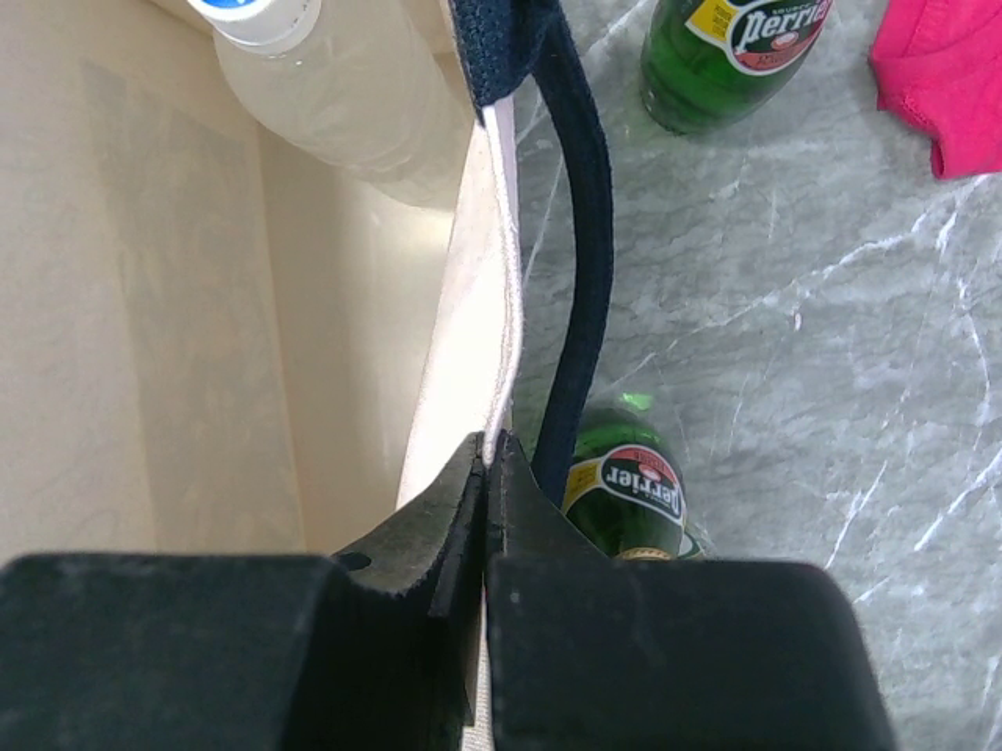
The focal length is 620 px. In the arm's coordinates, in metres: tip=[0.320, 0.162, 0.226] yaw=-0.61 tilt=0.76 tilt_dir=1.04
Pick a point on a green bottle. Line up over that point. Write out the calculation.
Green bottle: pixel (623, 499)
Going straight down, the gripper lands at: (538, 360)
Offset right in the image ≈ 0.040 m
Offset up in the image ≈ -0.040 m
Image right, in the arm's axes = (cos(yaw), sin(yaw)) = (cos(-0.61), sin(-0.61)) = (0.820, -0.573)
Image up, in the arm's axes = (-sin(yaw), cos(yaw)) = (0.573, 0.820)
Move = offset right × image right + offset up × image up = 0.040 × (0.820, -0.573) + (-0.040) × (0.573, 0.820) = (0.010, -0.056) m
Target = tip + move = (0.320, 0.162) + (0.010, -0.056) = (0.330, 0.106) m
Distance to move = √(0.010² + (-0.056)²) = 0.057 m
Lined up to begin with (within 0.02 m)? 0.057 ≥ 0.02, so no
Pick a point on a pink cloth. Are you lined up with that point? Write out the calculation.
Pink cloth: pixel (937, 47)
Going straight down, the gripper lands at: (538, 360)
Offset right in the image ≈ 0.208 m
Offset up in the image ≈ 0.165 m
Image right, in the arm's axes = (cos(yaw), sin(yaw)) = (cos(-0.61), sin(-0.61)) = (0.820, -0.573)
Image up, in the arm's axes = (-sin(yaw), cos(yaw)) = (0.573, 0.820)
Move = offset right × image right + offset up × image up = 0.208 × (0.820, -0.573) + 0.165 × (0.573, 0.820) = (0.265, 0.016) m
Target = tip + move = (0.320, 0.162) + (0.265, 0.016) = (0.585, 0.178) m
Distance to move = √(0.265² + 0.016²) = 0.265 m
Lined up (within 0.02 m)? 0.265 ≥ 0.02, so no
